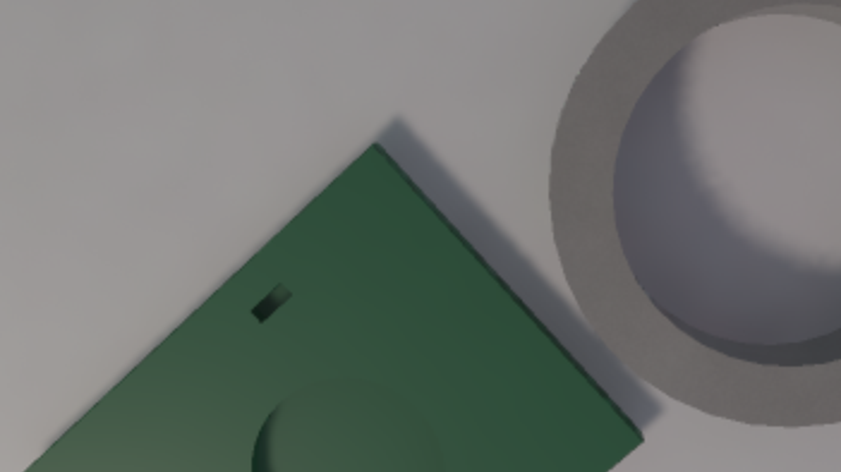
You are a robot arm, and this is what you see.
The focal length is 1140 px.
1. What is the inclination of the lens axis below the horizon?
82°
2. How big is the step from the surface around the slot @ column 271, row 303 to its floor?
6 mm
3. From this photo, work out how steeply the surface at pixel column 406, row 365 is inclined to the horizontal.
0°
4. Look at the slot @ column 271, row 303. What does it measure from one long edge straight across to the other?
4 mm
